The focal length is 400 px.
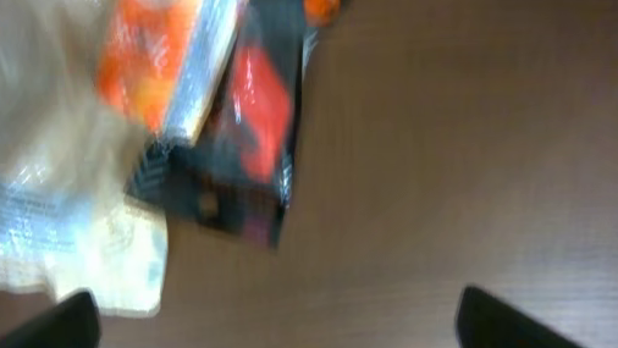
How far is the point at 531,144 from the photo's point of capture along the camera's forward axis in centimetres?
22.0

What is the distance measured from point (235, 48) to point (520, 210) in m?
0.17

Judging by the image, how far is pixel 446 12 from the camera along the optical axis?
0.699 feet

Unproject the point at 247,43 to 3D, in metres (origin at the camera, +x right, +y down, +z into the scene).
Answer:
(-0.027, -0.057, 0.172)

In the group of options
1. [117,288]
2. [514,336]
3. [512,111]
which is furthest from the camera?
[512,111]

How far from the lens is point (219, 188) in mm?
196

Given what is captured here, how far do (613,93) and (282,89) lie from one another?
0.583ft

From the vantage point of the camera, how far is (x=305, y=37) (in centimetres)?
19.3

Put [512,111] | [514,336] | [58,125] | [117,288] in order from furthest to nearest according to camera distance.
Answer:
1. [512,111]
2. [117,288]
3. [58,125]
4. [514,336]

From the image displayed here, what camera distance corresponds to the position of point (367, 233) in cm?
21.9

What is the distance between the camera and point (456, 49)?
0.21 m

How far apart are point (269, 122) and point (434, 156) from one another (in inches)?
3.62

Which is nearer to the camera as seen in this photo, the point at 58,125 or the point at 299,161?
the point at 58,125

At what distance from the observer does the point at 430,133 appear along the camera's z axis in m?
0.22

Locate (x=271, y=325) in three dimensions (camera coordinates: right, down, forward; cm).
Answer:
(-2.1, 8.4, 21.9)

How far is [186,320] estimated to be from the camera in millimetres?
216

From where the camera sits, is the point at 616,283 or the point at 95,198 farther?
the point at 616,283

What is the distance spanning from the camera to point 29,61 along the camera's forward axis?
17.9cm

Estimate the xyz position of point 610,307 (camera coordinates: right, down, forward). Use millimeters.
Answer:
(165, 73, 229)

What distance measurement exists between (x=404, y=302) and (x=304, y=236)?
66 mm

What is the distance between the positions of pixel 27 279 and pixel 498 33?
275 mm

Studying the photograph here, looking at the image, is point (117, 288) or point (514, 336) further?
point (117, 288)

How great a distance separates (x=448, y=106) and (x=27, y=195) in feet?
0.69
